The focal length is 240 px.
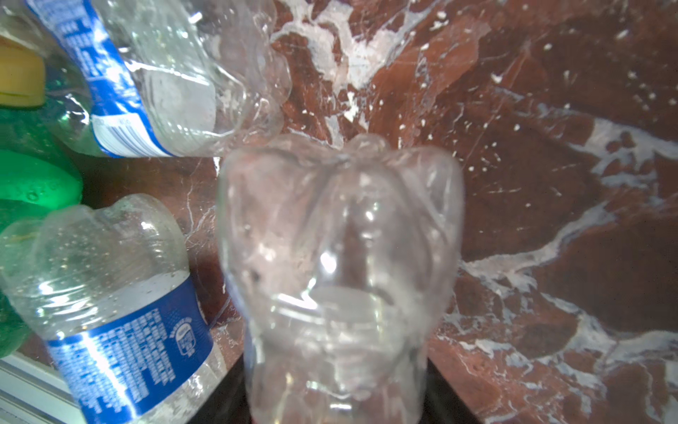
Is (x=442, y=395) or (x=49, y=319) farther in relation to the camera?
(x=49, y=319)

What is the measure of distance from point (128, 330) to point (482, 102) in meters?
0.180

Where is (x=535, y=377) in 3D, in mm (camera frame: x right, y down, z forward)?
(105, 78, 122)

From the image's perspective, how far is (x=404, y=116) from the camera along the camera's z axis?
0.113 m

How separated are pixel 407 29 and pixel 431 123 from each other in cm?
4.0

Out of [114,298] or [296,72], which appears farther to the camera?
[296,72]

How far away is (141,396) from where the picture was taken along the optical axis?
10.3 centimetres

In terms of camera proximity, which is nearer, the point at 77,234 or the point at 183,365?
the point at 77,234

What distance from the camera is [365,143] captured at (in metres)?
0.118

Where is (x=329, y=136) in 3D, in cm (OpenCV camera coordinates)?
(-0.1, -3.7, 12.1)

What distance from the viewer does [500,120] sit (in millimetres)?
107

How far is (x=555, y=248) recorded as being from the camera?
11.1 centimetres

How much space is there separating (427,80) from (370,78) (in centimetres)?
2.6

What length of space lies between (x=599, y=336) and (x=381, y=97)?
0.490ft

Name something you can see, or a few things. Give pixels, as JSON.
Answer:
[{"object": "clear unlabelled bottle", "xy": [337, 250]}]

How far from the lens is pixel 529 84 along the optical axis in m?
0.103

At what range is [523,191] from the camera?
0.110 meters

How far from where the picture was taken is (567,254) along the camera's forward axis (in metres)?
0.111
